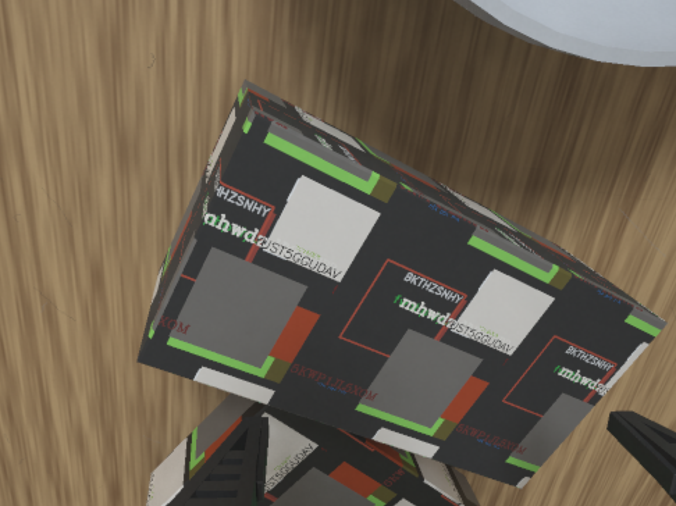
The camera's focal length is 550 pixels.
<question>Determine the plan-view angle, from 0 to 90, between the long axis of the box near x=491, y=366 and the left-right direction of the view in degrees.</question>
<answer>29°</answer>
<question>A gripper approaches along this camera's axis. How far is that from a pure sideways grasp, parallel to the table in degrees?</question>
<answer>64°</answer>
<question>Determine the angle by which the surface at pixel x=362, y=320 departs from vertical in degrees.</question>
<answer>90°</answer>
